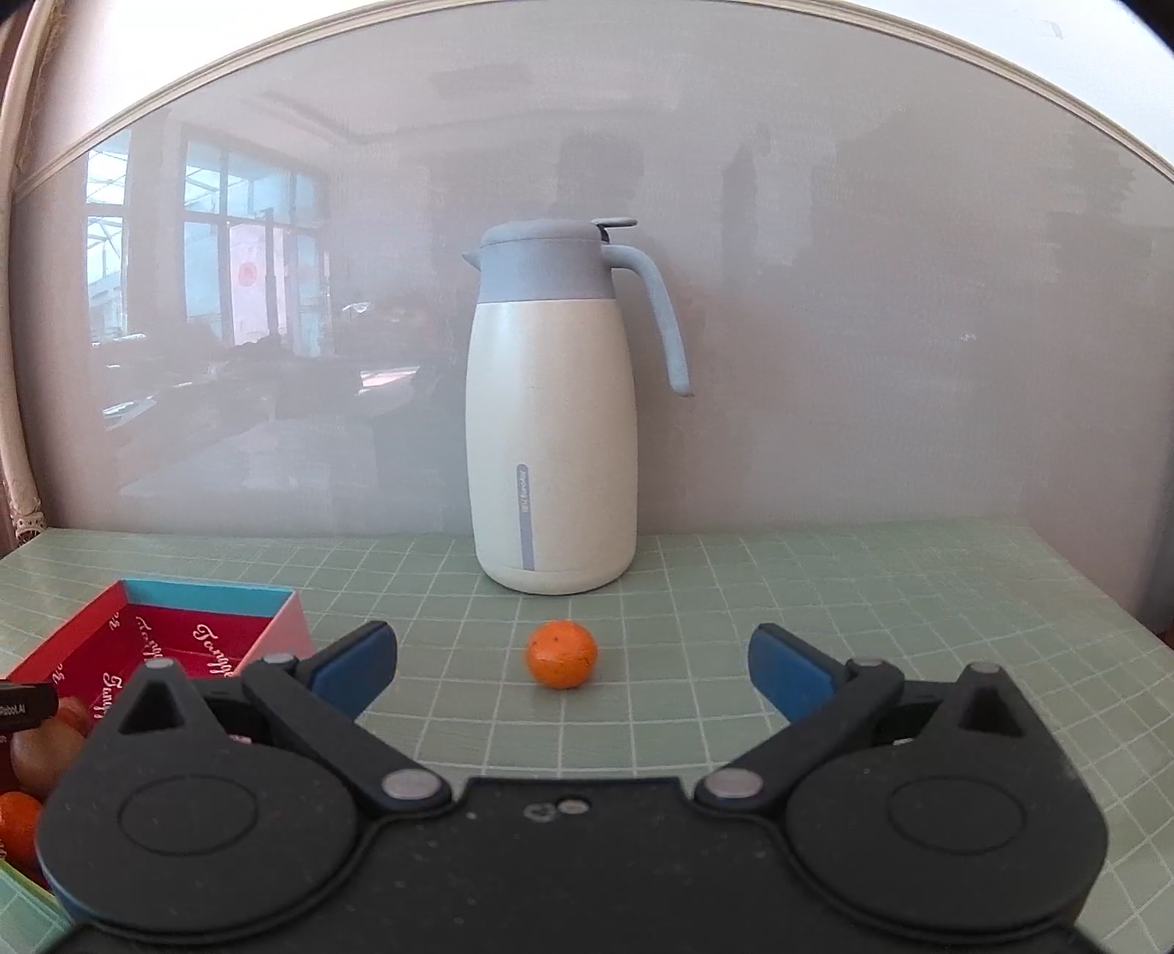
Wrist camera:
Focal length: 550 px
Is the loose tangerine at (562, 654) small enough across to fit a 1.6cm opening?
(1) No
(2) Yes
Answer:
1
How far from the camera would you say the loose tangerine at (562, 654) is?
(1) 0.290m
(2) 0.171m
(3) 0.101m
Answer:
1
